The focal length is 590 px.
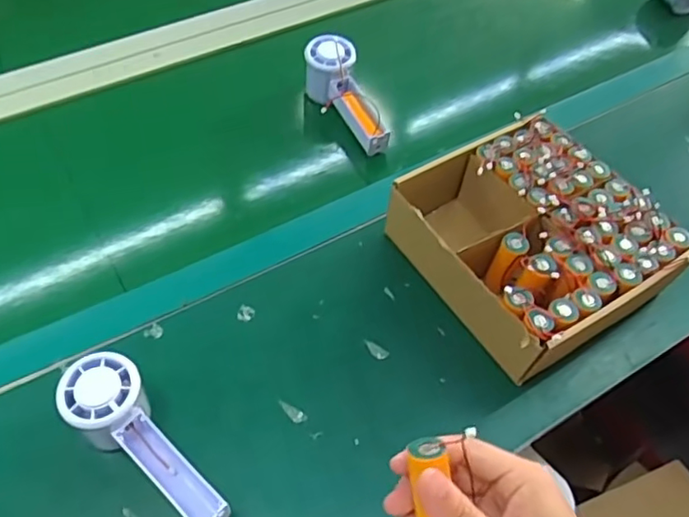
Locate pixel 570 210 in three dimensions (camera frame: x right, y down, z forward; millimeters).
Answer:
(196, -42, 524)

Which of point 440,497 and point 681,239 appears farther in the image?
point 681,239

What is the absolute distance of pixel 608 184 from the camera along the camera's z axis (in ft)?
1.819

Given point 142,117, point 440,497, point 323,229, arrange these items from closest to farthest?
point 440,497 < point 323,229 < point 142,117

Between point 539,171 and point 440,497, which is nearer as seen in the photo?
point 440,497

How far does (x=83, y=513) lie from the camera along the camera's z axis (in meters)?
0.423

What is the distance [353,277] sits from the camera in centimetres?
56.1

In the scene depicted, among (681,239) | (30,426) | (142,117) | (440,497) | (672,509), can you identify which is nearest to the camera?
(440,497)

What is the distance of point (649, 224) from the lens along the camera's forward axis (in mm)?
516

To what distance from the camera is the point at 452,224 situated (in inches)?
24.93

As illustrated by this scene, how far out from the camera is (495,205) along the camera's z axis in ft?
1.809

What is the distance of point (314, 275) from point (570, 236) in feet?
0.740

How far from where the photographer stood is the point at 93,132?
764 millimetres

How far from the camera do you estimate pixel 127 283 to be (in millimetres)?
546

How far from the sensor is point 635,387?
1.177 metres

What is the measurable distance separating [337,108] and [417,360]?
32.0 centimetres

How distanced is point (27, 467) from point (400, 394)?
0.298m

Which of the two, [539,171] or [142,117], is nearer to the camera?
[539,171]

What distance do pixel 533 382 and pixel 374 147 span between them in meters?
0.299

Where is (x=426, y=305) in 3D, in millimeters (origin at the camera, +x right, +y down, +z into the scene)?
(75, 43, 546)

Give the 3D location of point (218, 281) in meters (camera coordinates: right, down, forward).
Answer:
(-0.119, 0.022, 0.549)

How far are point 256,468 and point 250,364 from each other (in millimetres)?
90

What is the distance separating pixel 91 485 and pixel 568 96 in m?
0.735
